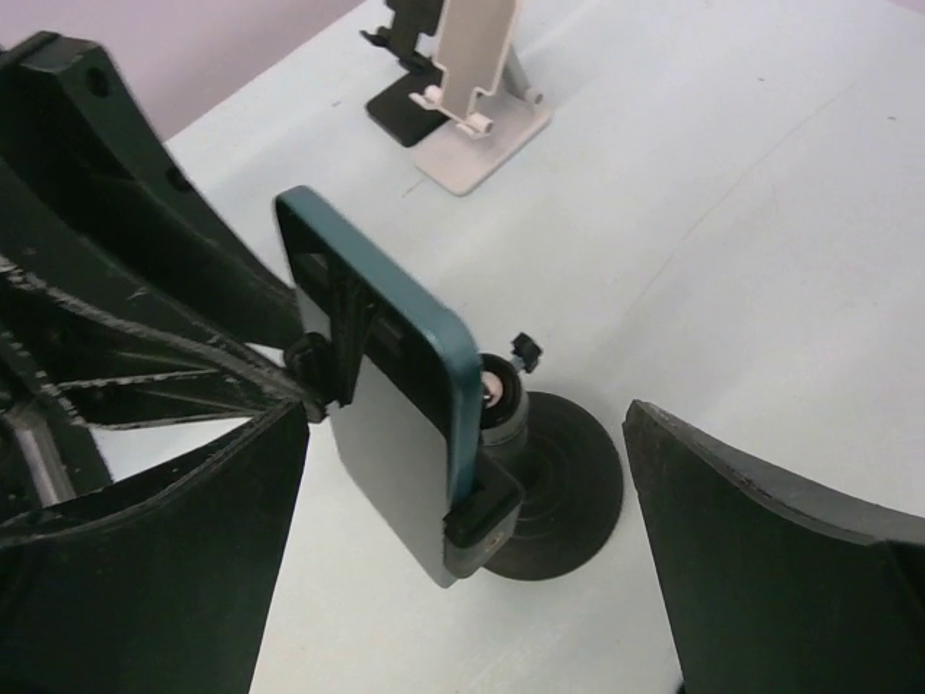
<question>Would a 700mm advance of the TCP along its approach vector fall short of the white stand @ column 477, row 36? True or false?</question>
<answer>False.</answer>
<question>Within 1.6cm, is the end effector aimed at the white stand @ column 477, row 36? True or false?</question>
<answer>False.</answer>
